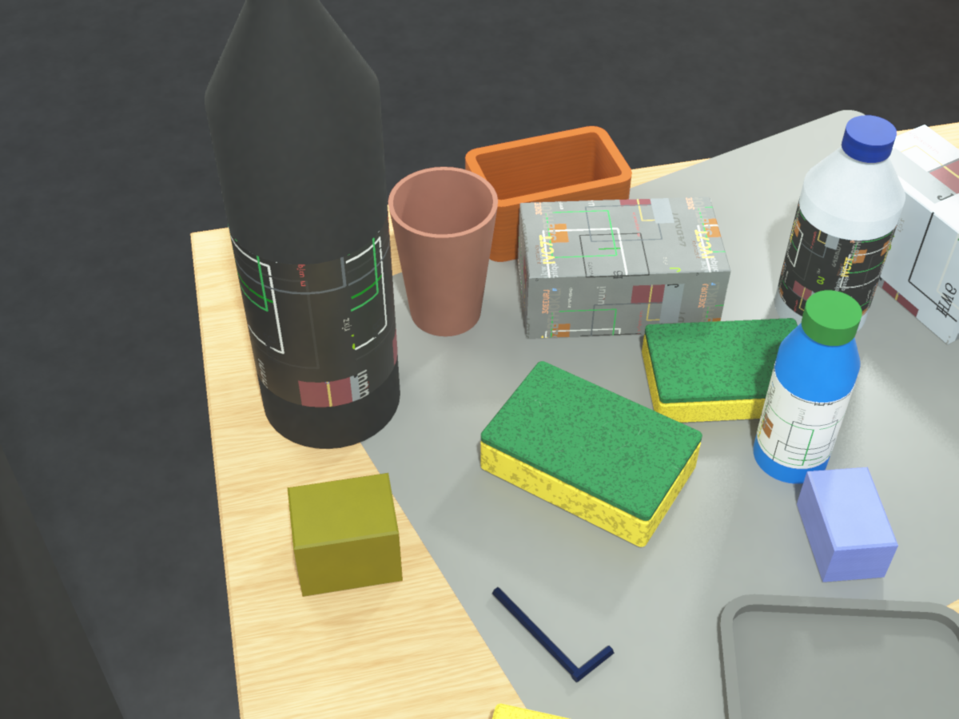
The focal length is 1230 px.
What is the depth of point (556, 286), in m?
0.79
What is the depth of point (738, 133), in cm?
230.7
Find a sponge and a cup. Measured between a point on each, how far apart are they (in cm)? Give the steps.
Sponge: at (590, 452), depth ~ 71.9 cm
Cup: at (446, 259), depth ~ 76.5 cm
Difference across the image ~ 14.5 cm
Depth difference = 76.5 - 71.9 = 4.6 cm
Straight-line distance = sqrt(difference across the image**2 + depth difference**2) = sqrt(14.5**2 + 4.6**2) = 15.2 cm
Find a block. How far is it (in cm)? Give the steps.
Pixel: (846, 524)
Edges: (829, 470), (865, 578)
Span in the image = sqrt((865 - 829)**2 + (578 - 470)**2) = 114 px
Physical span ~ 6.3 cm
Distance from the camera = focal length * physical span / span in the image = 1230 * 6.3 / 114 = 68.0 cm
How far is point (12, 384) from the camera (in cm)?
187.3
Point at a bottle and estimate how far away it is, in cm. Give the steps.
Pixel: (809, 389)
Edges: (772, 374), (849, 398)
Span in the image = sqrt((849 - 772)**2 + (398 - 374)**2) = 81 px
Physical span ~ 4.4 cm
Distance from the camera = focal length * physical span / span in the image = 1230 * 4.4 / 81 = 66.8 cm
